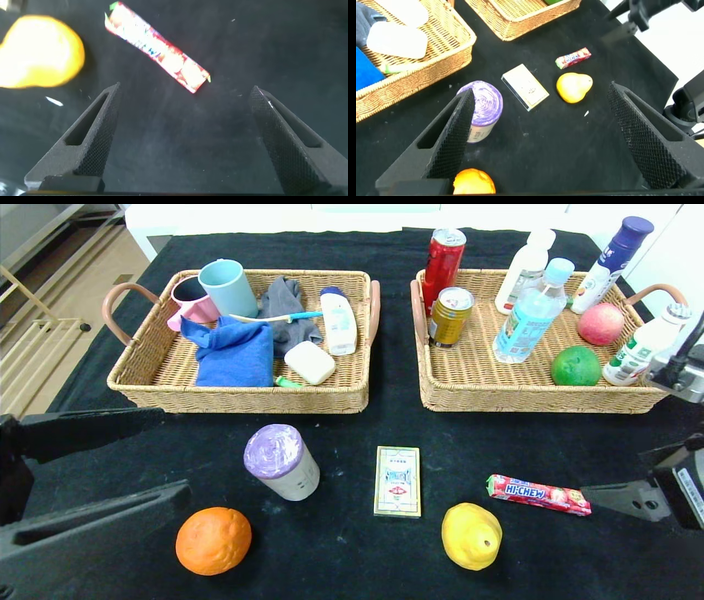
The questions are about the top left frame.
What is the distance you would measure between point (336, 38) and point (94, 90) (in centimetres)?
29.0

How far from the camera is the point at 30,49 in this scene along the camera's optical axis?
162 mm

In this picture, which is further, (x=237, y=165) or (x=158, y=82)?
(x=237, y=165)

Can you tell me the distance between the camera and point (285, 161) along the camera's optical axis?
0.086m

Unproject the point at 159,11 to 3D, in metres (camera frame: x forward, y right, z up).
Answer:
(0.193, -0.015, 0.097)

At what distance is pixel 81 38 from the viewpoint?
210mm

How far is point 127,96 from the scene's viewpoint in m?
0.234

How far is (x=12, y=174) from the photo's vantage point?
0.981 feet

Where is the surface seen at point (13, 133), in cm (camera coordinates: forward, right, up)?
(26.8, -24.4, -5.2)

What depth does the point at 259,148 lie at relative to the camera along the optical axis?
0.814ft

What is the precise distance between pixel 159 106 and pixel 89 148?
0.519ft

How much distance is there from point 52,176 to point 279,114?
0.110 meters

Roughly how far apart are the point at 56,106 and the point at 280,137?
0.269 metres

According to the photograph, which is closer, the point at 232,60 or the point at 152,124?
the point at 232,60

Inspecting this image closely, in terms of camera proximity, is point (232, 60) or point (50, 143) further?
point (50, 143)

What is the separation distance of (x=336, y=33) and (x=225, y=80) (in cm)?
12.5

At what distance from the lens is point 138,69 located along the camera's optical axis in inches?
8.64

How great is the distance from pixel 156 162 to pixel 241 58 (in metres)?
0.191

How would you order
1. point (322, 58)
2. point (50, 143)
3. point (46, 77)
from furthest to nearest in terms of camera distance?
1. point (50, 143)
2. point (322, 58)
3. point (46, 77)

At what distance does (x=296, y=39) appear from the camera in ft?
0.636

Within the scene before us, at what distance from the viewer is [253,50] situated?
0.660 feet

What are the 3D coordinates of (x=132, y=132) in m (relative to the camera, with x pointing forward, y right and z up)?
(0.254, -0.058, -0.047)

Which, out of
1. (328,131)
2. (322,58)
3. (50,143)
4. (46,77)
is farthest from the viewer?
(50,143)
